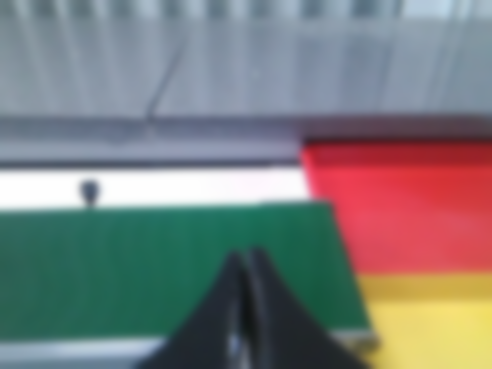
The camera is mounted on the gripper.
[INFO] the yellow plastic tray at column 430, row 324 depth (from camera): 0.36 meters
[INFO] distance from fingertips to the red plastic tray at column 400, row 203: 0.44 meters
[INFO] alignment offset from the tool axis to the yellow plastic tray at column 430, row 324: right 0.17 meters and down 0.19 meters
